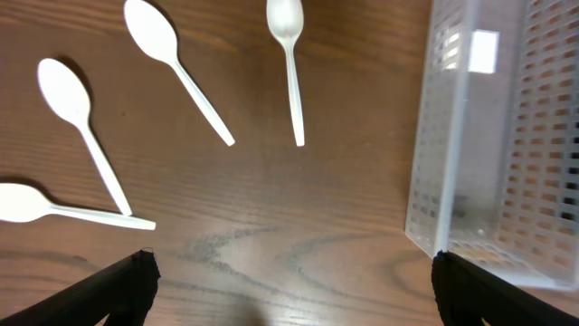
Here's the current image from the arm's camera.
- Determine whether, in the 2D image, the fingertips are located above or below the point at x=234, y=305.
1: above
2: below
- 1
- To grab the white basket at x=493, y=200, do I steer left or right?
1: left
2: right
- 2
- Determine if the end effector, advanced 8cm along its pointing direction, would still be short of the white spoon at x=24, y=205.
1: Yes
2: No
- 1
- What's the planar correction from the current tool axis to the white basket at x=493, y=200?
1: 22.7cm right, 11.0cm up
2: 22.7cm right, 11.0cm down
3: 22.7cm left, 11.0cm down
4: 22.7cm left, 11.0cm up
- 2
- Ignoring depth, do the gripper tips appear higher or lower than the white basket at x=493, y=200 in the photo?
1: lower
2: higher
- 1
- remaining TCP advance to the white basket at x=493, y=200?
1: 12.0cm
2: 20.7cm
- 2
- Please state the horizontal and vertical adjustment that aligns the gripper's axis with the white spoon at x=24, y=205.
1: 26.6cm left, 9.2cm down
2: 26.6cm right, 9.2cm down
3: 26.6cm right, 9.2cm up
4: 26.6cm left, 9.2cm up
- 1
